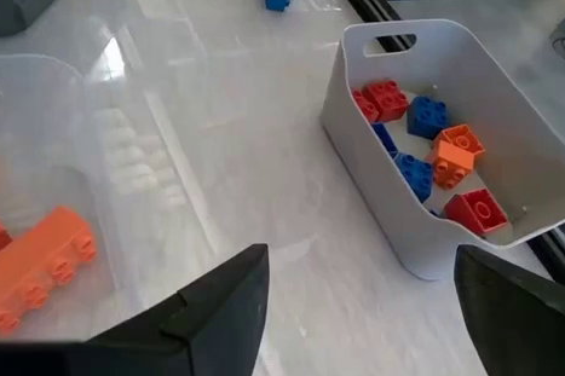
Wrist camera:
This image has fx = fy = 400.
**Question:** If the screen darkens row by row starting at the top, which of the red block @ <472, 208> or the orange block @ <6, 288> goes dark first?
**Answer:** the red block

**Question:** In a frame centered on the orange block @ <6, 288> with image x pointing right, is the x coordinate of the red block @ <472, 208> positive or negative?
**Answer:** positive

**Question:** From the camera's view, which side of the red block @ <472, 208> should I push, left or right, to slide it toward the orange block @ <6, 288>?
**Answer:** right

